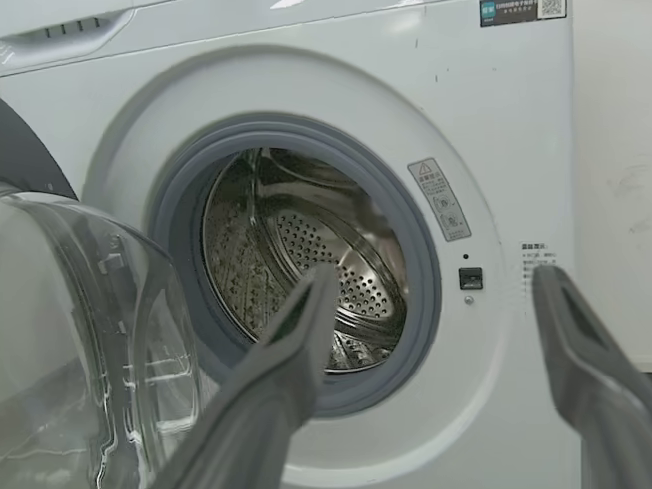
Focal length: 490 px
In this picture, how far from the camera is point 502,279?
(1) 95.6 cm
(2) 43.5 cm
(2)
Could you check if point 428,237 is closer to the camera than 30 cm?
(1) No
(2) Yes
(1)
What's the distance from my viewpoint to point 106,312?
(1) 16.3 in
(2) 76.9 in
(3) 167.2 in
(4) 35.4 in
(1)
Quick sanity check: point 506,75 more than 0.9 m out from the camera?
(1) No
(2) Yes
(1)
